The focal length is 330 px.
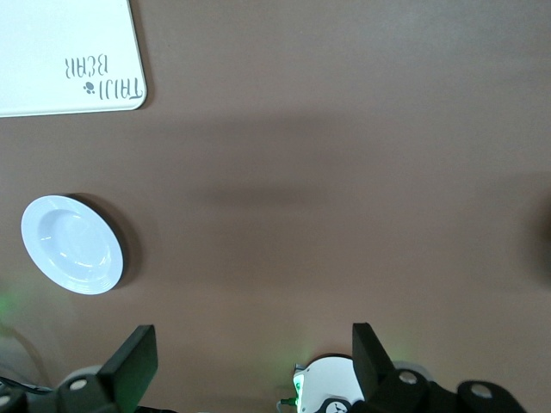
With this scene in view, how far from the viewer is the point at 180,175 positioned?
0.57m

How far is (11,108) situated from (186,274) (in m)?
0.44

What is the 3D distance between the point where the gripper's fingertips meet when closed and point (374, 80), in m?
0.40

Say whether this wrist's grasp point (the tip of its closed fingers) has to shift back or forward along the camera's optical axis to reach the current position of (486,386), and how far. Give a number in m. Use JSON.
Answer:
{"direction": "back", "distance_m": 0.068}

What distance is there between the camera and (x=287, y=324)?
2.154ft

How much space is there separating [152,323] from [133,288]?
96mm

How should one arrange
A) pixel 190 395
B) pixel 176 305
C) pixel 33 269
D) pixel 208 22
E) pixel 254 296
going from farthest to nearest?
1. pixel 190 395
2. pixel 33 269
3. pixel 176 305
4. pixel 254 296
5. pixel 208 22

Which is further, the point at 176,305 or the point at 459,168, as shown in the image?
the point at 176,305

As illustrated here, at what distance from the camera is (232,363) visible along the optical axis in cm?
73.4

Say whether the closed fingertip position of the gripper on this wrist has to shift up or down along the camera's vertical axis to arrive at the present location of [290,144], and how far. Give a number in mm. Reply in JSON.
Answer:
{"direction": "up", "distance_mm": 158}

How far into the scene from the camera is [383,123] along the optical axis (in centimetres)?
47.3

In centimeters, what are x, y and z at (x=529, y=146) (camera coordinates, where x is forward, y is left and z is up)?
(44.6, -34.1, 8.3)

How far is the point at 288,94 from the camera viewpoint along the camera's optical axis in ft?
1.59

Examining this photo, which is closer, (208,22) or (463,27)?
(463,27)

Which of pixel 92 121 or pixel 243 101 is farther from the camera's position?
pixel 92 121

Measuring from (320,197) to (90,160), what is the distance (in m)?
0.42

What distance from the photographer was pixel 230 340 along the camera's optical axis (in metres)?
0.71

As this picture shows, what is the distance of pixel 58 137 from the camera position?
59.6 cm

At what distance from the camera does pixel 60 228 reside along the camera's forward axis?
667mm

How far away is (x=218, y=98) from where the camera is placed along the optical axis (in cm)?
50.9

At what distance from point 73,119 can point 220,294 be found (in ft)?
1.37

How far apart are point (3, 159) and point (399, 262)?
766mm

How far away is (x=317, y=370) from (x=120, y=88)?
2.039ft

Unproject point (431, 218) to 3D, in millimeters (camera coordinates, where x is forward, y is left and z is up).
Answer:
(512, -238, -16)

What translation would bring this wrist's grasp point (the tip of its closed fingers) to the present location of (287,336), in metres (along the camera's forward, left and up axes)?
(0.505, -0.031, -0.200)

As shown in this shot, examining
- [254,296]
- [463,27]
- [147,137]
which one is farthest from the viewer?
[254,296]

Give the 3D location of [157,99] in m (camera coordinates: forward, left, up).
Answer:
(0.529, 0.192, 0.173)
